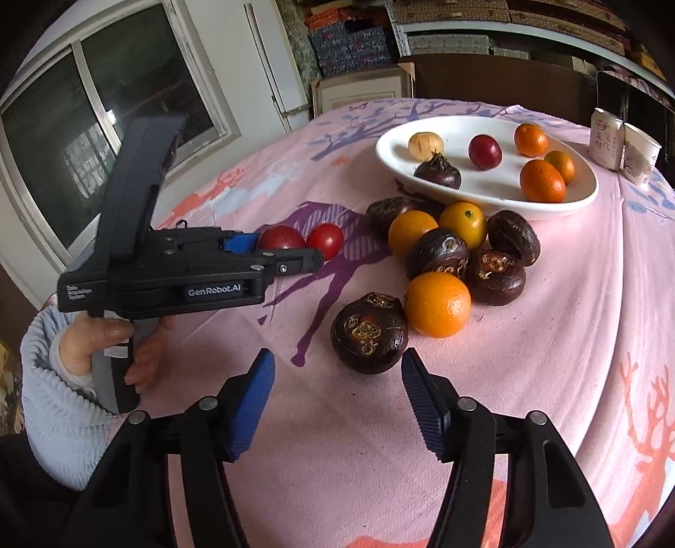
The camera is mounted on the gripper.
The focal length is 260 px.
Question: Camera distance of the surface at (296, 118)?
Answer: Approximately 132.6 cm

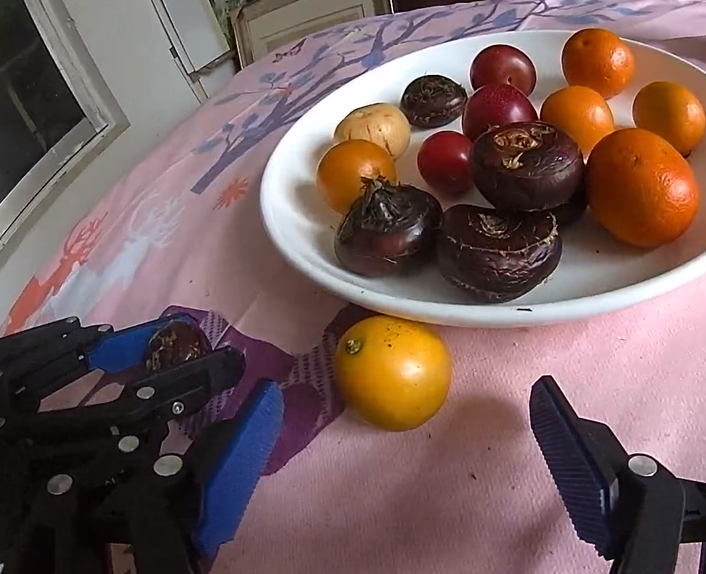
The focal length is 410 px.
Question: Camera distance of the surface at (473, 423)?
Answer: Approximately 12.5 cm

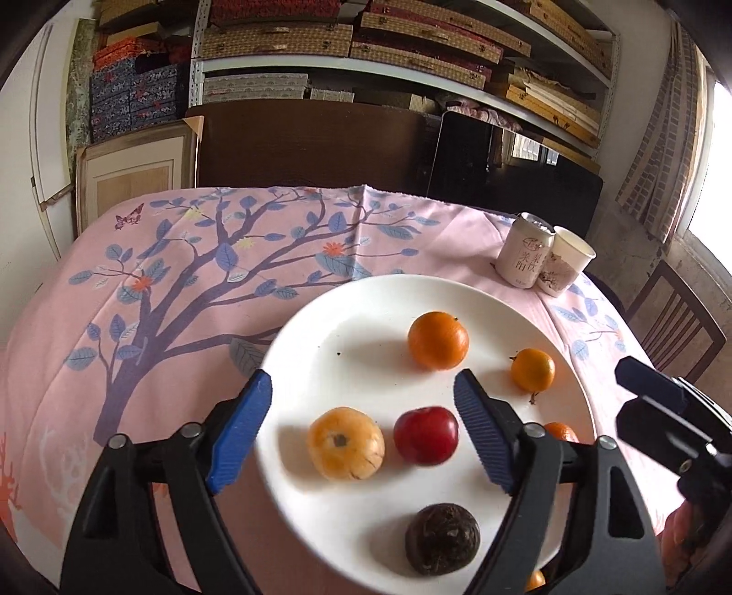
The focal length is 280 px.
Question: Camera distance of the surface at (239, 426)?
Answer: Approximately 7.9 cm

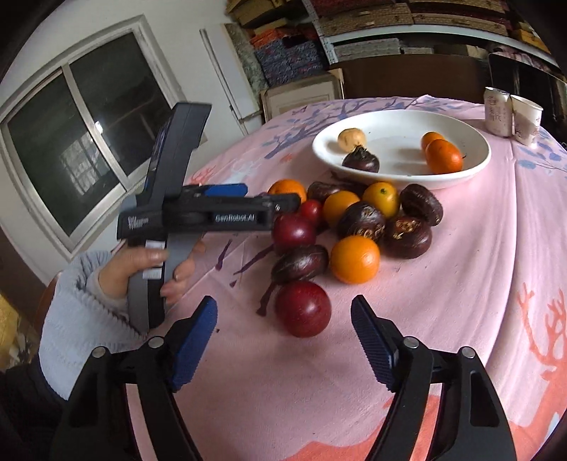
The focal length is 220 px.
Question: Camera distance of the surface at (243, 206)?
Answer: Approximately 14.9 cm

